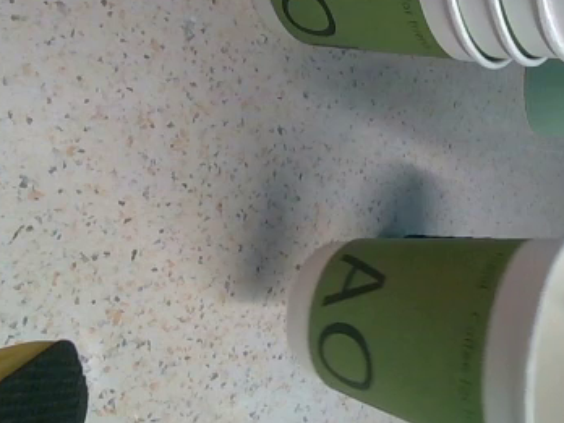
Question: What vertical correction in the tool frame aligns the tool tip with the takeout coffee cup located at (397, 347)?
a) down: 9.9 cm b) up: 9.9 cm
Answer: a) down: 9.9 cm

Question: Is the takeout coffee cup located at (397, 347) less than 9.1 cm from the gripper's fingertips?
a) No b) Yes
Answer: a) No

